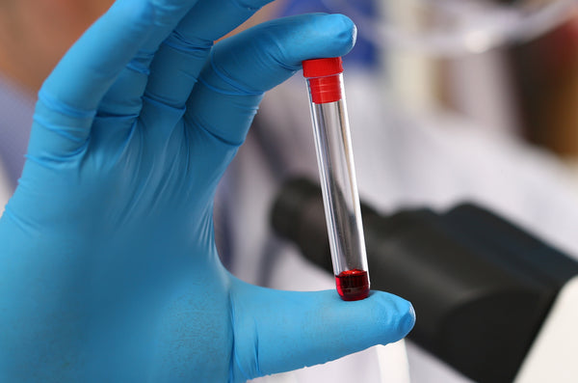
Q1. Could you tell me the width of the red tube cap at (324, 79) (cm)?
A1. 1.3 cm

Q2. Estimate the physical length of the plastic test tube at (337, 177) from the picture. Give it in cm.
A2. 8.0 cm

Q3. Tell me the width of the plastic test tube at (337, 177) in the real world. Give it in cm.
A3. 1.1 cm

